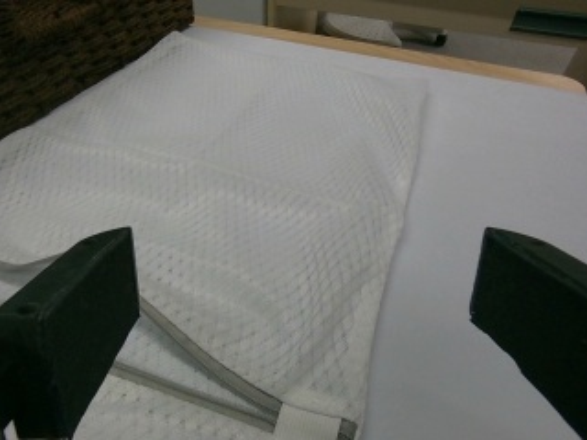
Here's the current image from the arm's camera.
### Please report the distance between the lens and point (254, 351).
Estimated at 181 mm.

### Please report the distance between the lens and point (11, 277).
Estimated at 202 mm.

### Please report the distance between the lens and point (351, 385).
Estimated at 172 mm.

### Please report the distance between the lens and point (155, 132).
Estimated at 301 mm.

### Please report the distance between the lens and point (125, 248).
Estimated at 87 mm.

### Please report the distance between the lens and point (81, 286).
Estimated at 69 mm.

